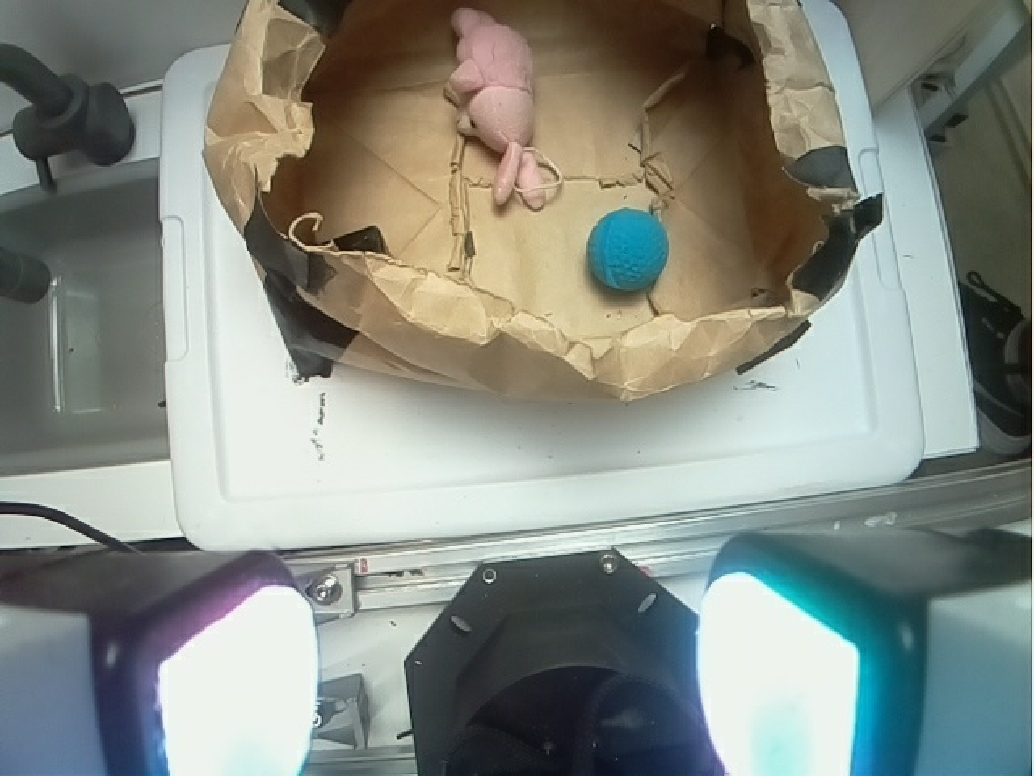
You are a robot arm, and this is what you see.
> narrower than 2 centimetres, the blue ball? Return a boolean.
False
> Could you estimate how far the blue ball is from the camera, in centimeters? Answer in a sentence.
Seen from the camera, the blue ball lies at a depth of 26 centimetres.
